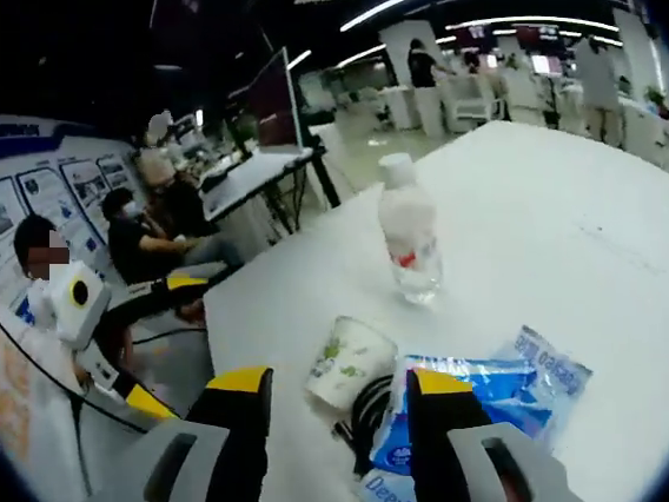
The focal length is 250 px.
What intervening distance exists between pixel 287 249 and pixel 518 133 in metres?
0.851

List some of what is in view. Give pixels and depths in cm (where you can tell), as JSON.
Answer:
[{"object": "table", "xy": [557, 195]}, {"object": "large monitor", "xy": [275, 99], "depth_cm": 50.8}, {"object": "paper cup", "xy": [350, 362], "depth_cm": 20.6}, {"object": "clear water bottle", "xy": [408, 240]}, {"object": "blue packet", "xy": [487, 400], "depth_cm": 14.0}, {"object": "black cable", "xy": [363, 411]}]

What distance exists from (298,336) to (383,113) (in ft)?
15.875

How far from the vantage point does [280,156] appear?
57.8 cm

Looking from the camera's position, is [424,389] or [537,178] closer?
[424,389]

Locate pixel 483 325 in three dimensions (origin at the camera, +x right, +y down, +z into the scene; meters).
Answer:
(0.169, 0.084, 0.237)

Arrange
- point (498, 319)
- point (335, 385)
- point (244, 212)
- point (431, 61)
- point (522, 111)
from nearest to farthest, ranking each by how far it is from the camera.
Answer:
1. point (335, 385)
2. point (498, 319)
3. point (244, 212)
4. point (431, 61)
5. point (522, 111)

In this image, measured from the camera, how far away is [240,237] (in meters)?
1.666

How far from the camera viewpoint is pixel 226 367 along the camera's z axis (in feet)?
1.036

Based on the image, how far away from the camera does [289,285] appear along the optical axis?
419 millimetres

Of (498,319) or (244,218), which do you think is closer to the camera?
(498,319)

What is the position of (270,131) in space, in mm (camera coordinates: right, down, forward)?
(-176, -330, 615)

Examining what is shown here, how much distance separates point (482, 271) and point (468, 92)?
288.6 cm

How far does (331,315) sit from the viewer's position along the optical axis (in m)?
0.334

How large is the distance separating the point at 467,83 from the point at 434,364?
3.041 metres

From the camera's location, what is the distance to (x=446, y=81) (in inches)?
87.85

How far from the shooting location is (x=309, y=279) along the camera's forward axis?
0.413 metres

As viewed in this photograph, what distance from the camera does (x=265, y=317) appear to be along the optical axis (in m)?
0.375
